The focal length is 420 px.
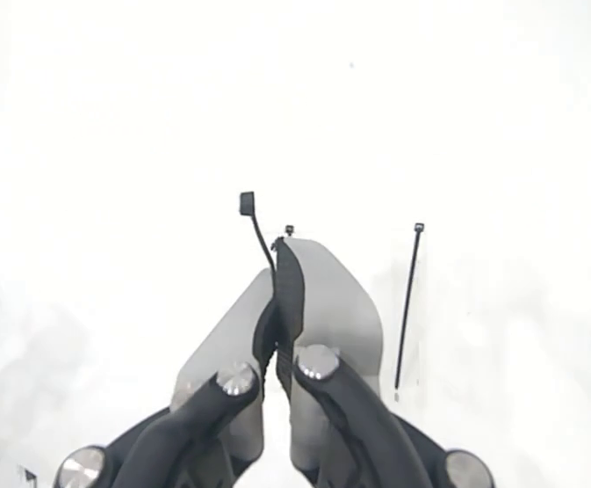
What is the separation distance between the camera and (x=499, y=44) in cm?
25.9

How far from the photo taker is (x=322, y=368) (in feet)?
0.273

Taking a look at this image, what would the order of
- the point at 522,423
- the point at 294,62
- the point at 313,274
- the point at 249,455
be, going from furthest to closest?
the point at 294,62 > the point at 522,423 > the point at 313,274 > the point at 249,455

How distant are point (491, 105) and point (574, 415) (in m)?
0.182

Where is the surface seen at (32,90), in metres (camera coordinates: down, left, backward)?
(-0.143, 0.247, -0.379)

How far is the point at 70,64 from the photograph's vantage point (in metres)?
0.370

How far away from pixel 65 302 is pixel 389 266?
0.853 ft

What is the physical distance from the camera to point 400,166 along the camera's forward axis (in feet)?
0.858

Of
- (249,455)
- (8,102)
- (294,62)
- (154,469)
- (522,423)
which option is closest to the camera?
(154,469)

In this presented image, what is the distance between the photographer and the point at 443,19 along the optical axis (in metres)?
0.273

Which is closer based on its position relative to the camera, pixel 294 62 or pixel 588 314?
pixel 588 314

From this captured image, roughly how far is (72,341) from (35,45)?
0.949 ft

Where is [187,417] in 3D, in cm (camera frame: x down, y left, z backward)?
(3.3, 2.0, -7.2)

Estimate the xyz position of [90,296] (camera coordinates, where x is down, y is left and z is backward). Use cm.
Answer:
(4.4, 16.3, -31.2)

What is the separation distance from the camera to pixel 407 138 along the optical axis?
26.5 cm

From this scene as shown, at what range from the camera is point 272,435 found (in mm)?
244

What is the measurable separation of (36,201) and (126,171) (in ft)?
0.321

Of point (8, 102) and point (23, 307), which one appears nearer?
point (23, 307)

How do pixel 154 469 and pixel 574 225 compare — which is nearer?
pixel 154 469

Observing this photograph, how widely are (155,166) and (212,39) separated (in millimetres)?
111

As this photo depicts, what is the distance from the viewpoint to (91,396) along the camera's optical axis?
0.291 meters

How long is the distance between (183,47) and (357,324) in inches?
12.34

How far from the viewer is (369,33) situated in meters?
0.287
